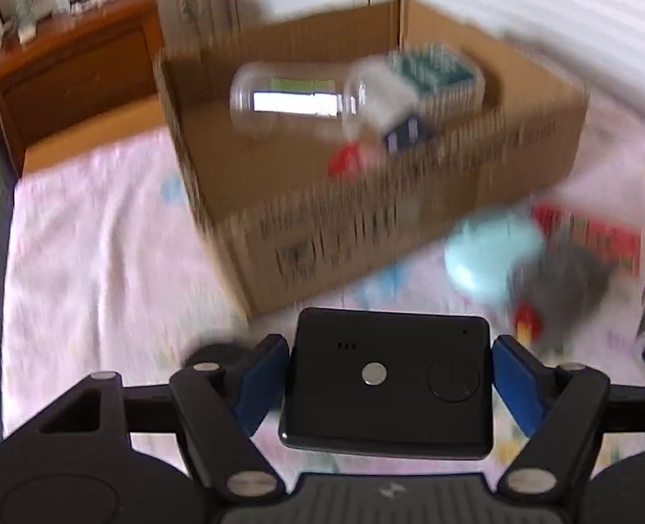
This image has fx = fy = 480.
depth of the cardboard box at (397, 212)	25.2 cm
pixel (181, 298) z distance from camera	28.5 cm
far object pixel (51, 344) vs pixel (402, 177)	pixel (51, 344)
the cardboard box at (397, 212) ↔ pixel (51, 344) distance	23.3 cm
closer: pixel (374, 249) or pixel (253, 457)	pixel (253, 457)
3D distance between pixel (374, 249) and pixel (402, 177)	4.8 cm
